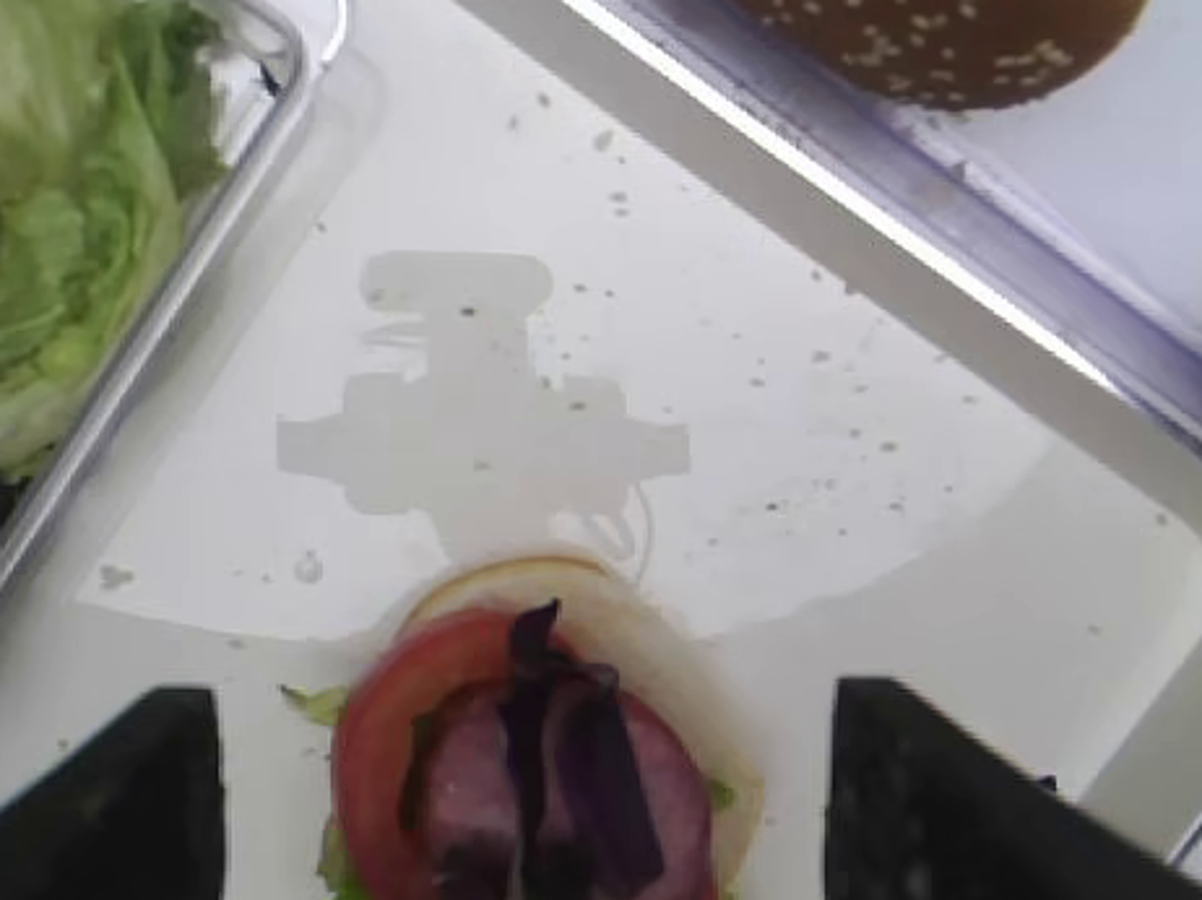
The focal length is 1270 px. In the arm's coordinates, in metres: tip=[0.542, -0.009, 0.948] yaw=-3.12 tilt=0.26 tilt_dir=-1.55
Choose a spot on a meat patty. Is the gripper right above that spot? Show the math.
Meat patty: at (472, 805)
Where the gripper would land: (516, 524)
Error right in the picture ≈ -0.009 m
Error up in the picture ≈ -0.047 m
Picture right, in the arm's axes = (cos(yaw), sin(yaw)) = (cos(-3.12), sin(-3.12)) = (-1.000, -0.022)
Picture up, in the arm's axes = (-sin(yaw), cos(yaw)) = (0.022, -1.000)
Move = error right × picture right + error up × picture up = -0.009 × (-1.000, -0.022) + (-0.047) × (0.022, -1.000) = (0.008, 0.047) m
New position = tip + move = (0.542, -0.009) + (0.008, 0.047) = (0.550, 0.038) m
Distance to move = √(0.008² + 0.047²) = 0.048 m
Lined up (within 0.02 m)? 0.048 ≥ 0.02, so no
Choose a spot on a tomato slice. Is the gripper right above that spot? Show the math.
Tomato slice: at (459, 648)
Where the gripper would land: (516, 524)
Error right in the picture ≈ -0.011 m
Error up in the picture ≈ -0.021 m
Picture right, in the arm's axes = (cos(yaw), sin(yaw)) = (cos(-3.12), sin(-3.12)) = (-1.000, -0.022)
Picture up, in the arm's axes = (-sin(yaw), cos(yaw)) = (0.022, -1.000)
Move = error right × picture right + error up × picture up = -0.011 × (-1.000, -0.022) + (-0.021) × (0.022, -1.000) = (0.011, 0.021) m
New position = tip + move = (0.542, -0.009) + (0.011, 0.021) = (0.553, 0.012) m
Distance to move = √(0.011² + 0.021²) = 0.024 m
Lined up (within 0.02 m)? 0.024 ≥ 0.02, so no
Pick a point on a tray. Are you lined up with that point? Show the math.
Tray: at (282, 6)
Where the gripper would land: (516, 524)
Error right in the picture ≈ -0.038 m
Error up in the picture ≈ 0.095 m
Picture right, in the arm's axes = (cos(yaw), sin(yaw)) = (cos(-3.12), sin(-3.12)) = (-1.000, -0.022)
Picture up, in the arm's axes = (-sin(yaw), cos(yaw)) = (0.022, -1.000)
Move = error right × picture right + error up × picture up = -0.038 × (-1.000, -0.022) + 0.095 × (0.022, -1.000) = (0.040, -0.094) m
New position = tip + move = (0.542, -0.009) + (0.040, -0.094) = (0.582, -0.103) m
Distance to move = √(0.040² + (-0.094)²) = 0.102 m
Lined up (within 0.02 m)? 0.102 ≥ 0.02, so no
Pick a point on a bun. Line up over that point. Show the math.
Bun: at (945, 11)
Where the gripper would land: (516, 524)
Error right in the picture ≈ 0.065 m
Error up in the picture ≈ 0.089 m
Picture right, in the arm's axes = (cos(yaw), sin(yaw)) = (cos(-3.12), sin(-3.12)) = (-1.000, -0.022)
Picture up, in the arm's axes = (-sin(yaw), cos(yaw)) = (0.022, -1.000)
Move = error right × picture right + error up × picture up = 0.065 × (-1.000, -0.022) + 0.089 × (0.022, -1.000) = (-0.063, -0.090) m
New position = tip + move = (0.542, -0.009) + (-0.063, -0.090) = (0.479, -0.099) m
Distance to move = √((-0.063)² + (-0.090)²) = 0.110 m
Lined up before the move (within 0.02 m)? 0.110 ≥ 0.02, so no
